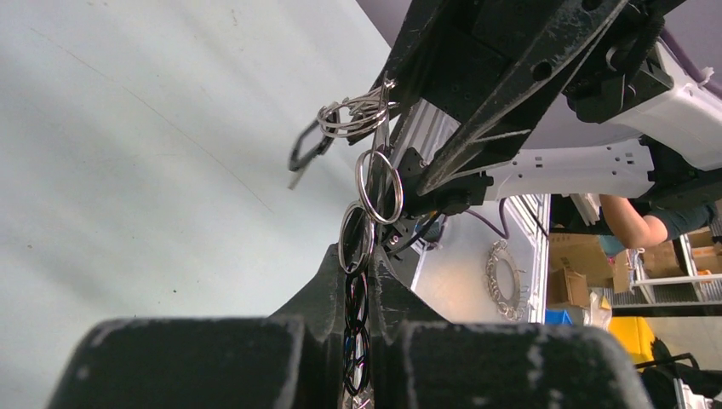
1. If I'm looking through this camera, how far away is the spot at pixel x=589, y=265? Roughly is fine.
Looks like 105 in.
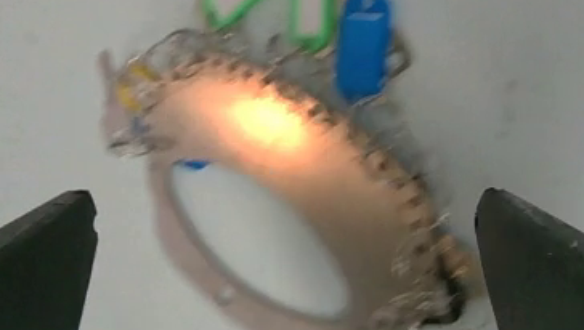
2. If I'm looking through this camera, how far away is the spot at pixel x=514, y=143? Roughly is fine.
Looks like 10 in.
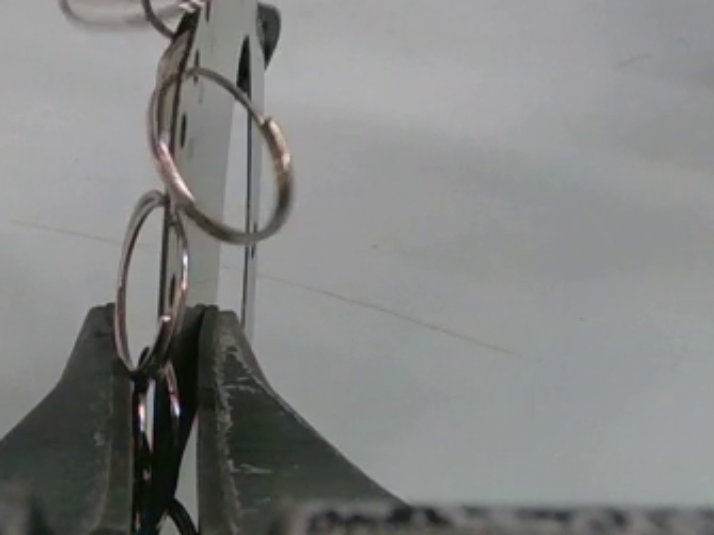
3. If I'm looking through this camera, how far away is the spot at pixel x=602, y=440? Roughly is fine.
Looks like 12 in.
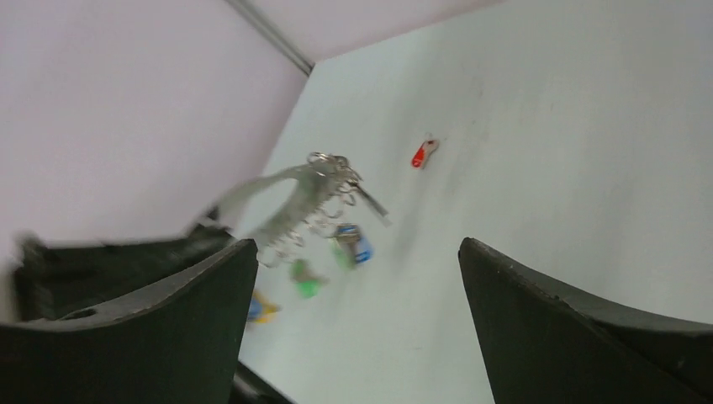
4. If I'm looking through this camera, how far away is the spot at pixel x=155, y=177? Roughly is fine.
Looks like 30 in.
